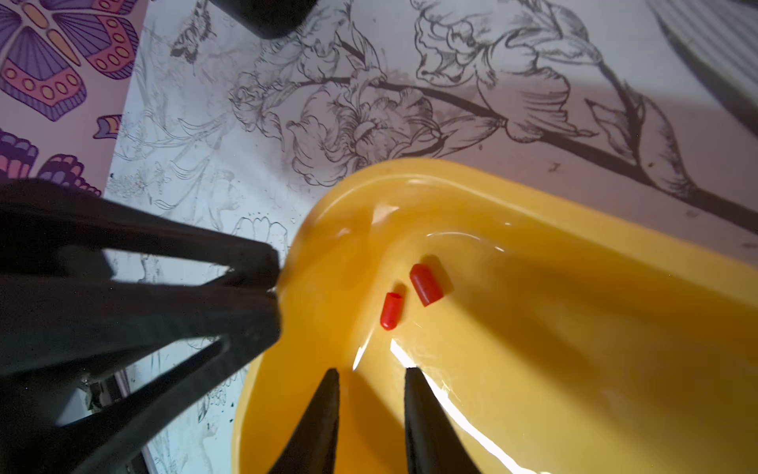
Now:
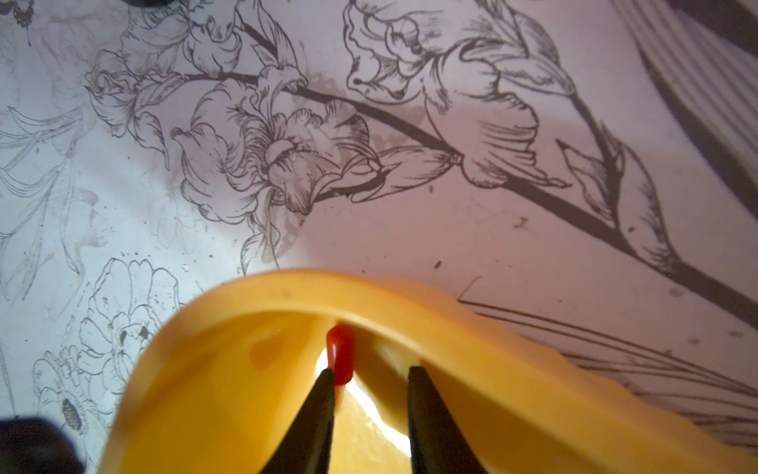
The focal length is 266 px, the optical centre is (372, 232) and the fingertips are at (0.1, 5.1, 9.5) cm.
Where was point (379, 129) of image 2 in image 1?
[441, 106]
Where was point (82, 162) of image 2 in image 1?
[224, 152]
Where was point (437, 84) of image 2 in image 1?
[487, 67]
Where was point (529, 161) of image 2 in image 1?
[561, 118]
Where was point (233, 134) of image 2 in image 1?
[331, 121]
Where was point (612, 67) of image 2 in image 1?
[634, 37]
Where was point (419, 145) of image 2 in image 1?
[471, 114]
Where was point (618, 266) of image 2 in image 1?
[639, 196]
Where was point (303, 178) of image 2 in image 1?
[381, 148]
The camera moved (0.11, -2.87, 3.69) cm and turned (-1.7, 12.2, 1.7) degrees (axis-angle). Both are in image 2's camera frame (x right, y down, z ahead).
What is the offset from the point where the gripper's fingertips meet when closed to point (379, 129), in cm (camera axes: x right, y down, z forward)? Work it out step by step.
Match in image 1: (441, 106)
Lens distortion: small, but non-square pixels can throw off triangulation
Estimated depth: about 10.6 cm
Right of the camera: about 0.3 cm
Down from the camera: about -3.8 cm
Offset = (right, down, depth) - fingertips = (0.3, -3.8, 10.6) - (0.1, 5.1, 9.5) = (0.2, -8.9, 1.1) cm
Is that point where the fingertips would close? no
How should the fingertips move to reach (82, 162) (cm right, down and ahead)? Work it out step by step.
Match in image 1: (224, 152)
Lens distortion: small
Corrected for the turn = (224, 152) rotated by (1.7, -12.2, -1.7) degrees = (133, 135)
Disparity in x = 133 - 82 = 51 px
Pixels from centre = 133 - 372 = -239 px
Depth = (focal length * move right - pixels from centre * move ahead) / disparity = (266 * 0.11 - (-239) * 3.69) / 51 = (29.26 - (-881.91)) / 51 = 911.17 / 51 = 17.9 cm
Right of the camera: about -19.6 cm
Down from the camera: about -4.4 cm
Offset = (right, down, depth) - fingertips = (-19.6, -4.4, 17.9) - (0.1, 5.1, 9.5) = (-19.7, -9.5, 8.4) cm
Is that point where the fingertips would close? no
